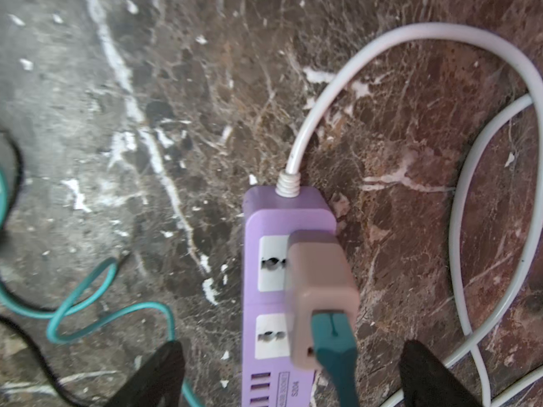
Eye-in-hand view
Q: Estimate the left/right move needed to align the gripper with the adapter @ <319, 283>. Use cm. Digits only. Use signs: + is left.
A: -1.1
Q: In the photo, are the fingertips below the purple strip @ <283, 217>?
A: Yes
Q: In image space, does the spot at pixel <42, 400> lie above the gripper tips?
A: No
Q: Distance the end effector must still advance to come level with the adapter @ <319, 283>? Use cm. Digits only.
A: 2.2
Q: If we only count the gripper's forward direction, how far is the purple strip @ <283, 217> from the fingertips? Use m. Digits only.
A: 0.062
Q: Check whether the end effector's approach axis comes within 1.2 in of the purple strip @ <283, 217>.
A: Yes
